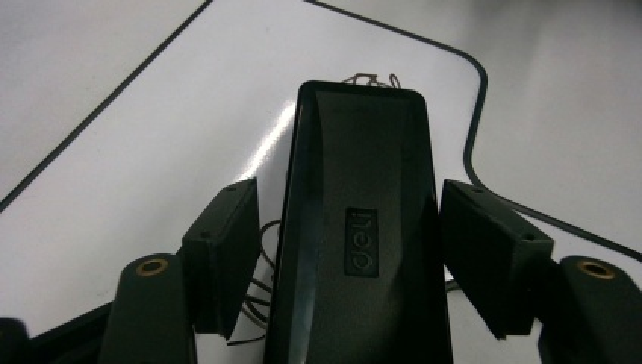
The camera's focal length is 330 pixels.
Order the surface at (570,187) and the black eraser at pixel (355,228) by distance to the camera: which is closest? Answer in a sentence.
The nearer one is the black eraser at pixel (355,228).
Distance of the surface at (49,97) from the lens? (in mm) Roughly is fine. Answer in a sentence.
Its depth is about 155 mm.
From this vantage point, how far off is the surface at (559,28)? (in mm) Roughly is fine. Answer in a sentence.
The depth is 203 mm.
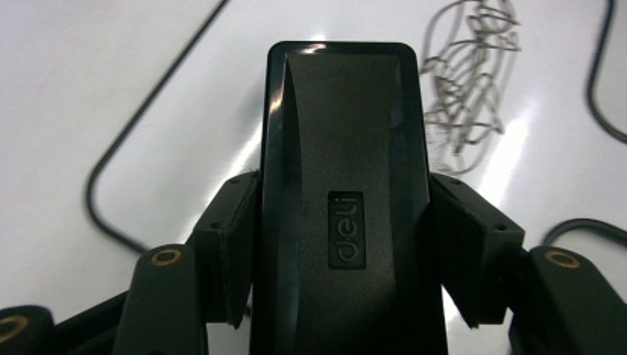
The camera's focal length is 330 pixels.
Distance of the scribble at pixel (469,78) from the lens? (in mm) Roughly is fine. Answer in a sentence.
Its depth is about 139 mm.
From this vantage point, how far off is the surface at (554,275)? (in mm) Roughly is fine. Answer in a sentence.
The depth is 58 mm.
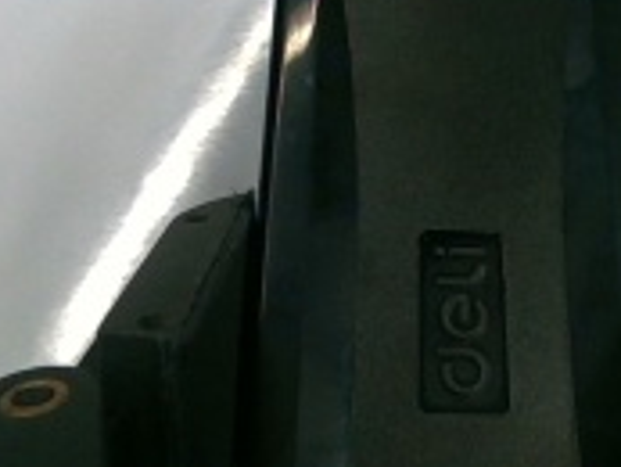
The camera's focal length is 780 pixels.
Distance of the black eraser at pixel (454,220) from the lens? (in mm) Roughly is fine. Answer in a sentence.
Its depth is about 83 mm.
From this vantage point, how far off is the surface at (385,149)? (in mm) Roughly is fine. Answer in a sentence.
The depth is 86 mm.
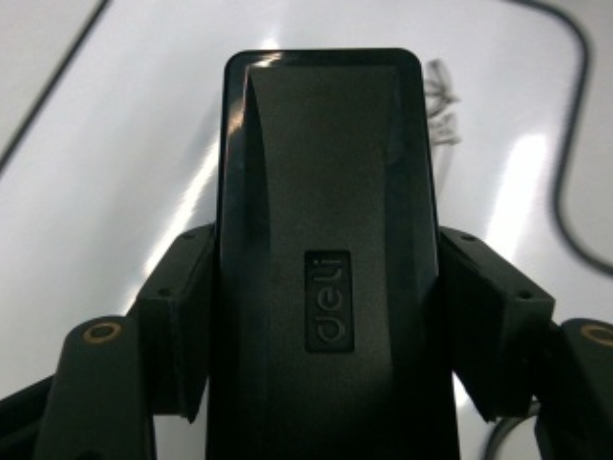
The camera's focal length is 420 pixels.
Distance of the surface at (54,115) from the lens? (in mm) Roughly is fine. Answer in a sentence.
Its depth is about 131 mm.
From this vantage point, how far off is the surface at (497,380)? (in mm) Roughly is fine. Answer in a sentence.
The depth is 67 mm.
